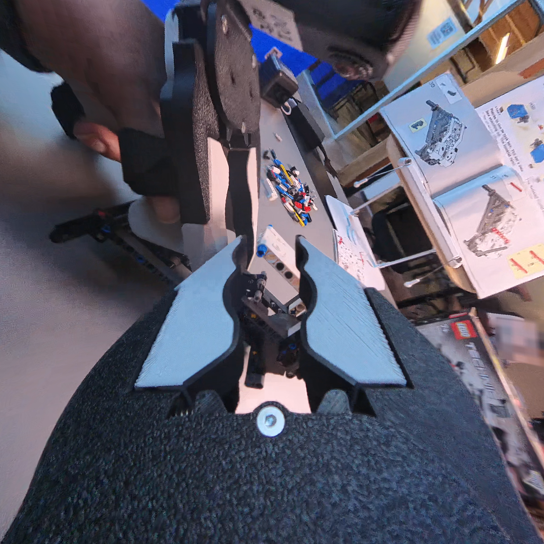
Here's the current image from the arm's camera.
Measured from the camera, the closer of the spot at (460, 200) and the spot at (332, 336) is the spot at (332, 336).
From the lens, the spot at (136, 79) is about 4 in away.
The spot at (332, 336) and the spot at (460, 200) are 18 in apart.
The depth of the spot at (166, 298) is 4 in.
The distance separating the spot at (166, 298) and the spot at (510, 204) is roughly 21 in.
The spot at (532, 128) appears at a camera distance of 16 in.
